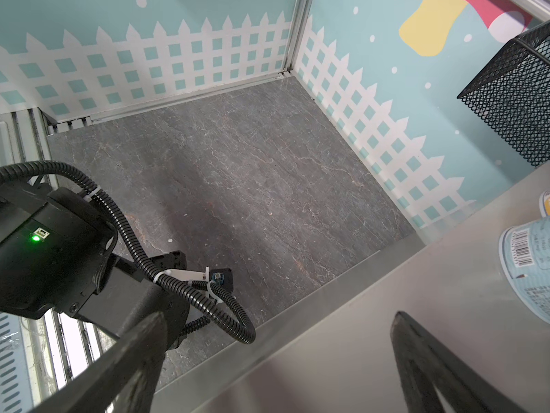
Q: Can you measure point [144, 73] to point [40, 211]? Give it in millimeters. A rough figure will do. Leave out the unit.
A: 578
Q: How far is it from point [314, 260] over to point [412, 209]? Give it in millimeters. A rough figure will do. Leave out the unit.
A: 340
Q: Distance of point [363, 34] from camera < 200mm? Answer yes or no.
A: no
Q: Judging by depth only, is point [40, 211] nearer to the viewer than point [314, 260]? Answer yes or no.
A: yes
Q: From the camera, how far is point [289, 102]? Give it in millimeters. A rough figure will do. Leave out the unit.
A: 729
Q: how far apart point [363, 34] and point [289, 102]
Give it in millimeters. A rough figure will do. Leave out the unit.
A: 256
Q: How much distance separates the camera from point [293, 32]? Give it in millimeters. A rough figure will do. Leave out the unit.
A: 738
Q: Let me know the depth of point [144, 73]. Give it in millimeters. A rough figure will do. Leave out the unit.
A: 609
